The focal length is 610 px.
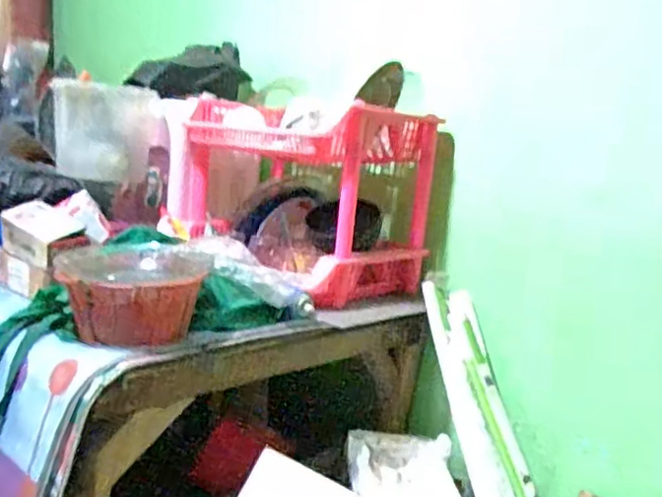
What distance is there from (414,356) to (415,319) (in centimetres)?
8.2

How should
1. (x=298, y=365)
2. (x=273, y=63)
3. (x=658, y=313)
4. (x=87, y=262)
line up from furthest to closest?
(x=273, y=63)
(x=298, y=365)
(x=658, y=313)
(x=87, y=262)

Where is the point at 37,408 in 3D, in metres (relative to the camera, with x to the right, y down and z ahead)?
(-0.371, 0.203, 0.779)

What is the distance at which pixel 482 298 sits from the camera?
112.5 cm

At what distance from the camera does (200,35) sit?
7.200 feet

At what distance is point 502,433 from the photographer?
1.076 m

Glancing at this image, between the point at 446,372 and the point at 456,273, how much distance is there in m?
0.196

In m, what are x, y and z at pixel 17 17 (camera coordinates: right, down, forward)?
(-1.011, -0.745, 1.982)

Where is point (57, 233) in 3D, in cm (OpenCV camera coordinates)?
(-45.1, -2.5, 101.5)

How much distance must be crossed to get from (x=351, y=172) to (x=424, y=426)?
0.553 metres

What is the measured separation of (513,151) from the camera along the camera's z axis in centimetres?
103.3

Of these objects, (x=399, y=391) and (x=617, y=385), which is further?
(x=399, y=391)

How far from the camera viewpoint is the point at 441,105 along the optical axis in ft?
3.812

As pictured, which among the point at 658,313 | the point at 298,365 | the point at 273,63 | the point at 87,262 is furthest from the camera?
the point at 273,63

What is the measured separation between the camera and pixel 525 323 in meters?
1.041

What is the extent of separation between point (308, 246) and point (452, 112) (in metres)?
0.366

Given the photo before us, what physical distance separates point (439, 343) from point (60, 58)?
1.644 m

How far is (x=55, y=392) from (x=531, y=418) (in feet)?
2.535

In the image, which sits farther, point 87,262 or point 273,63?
point 273,63

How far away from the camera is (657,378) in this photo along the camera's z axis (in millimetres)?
927

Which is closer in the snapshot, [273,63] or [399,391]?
[399,391]

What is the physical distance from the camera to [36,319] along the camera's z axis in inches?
34.62

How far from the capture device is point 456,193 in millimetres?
1177
